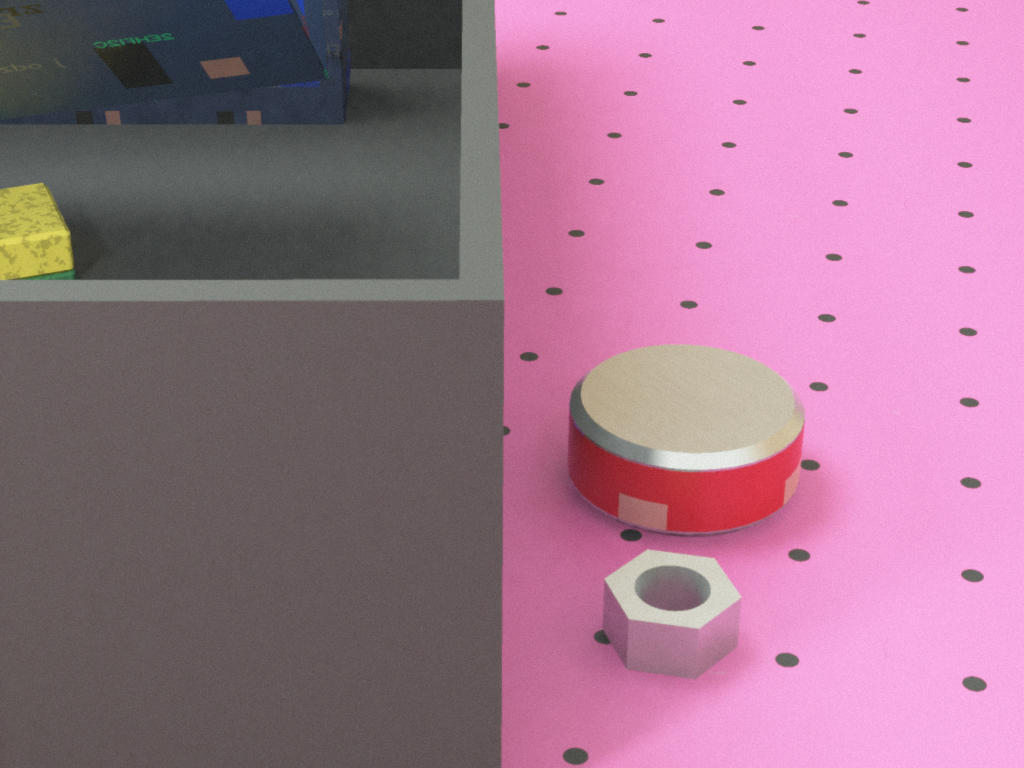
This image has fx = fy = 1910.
How far away from the viewer does the can at (685,440) sit (m)? Digits only. 0.662
I want to know how far the can at (685,440) is from the nut at (671,632). Answer in m. Digits only. 0.088
What depth does the camera see the nut at (671,632) at (m)? Digits only. 0.597
Point (70,741) is how far from the camera (m)? Digits only. 0.530
How much distance separates the camera from point (464,739) (m)? Digits only. 0.532
Is point (152,618) at less than 1 m from the camera? Yep.
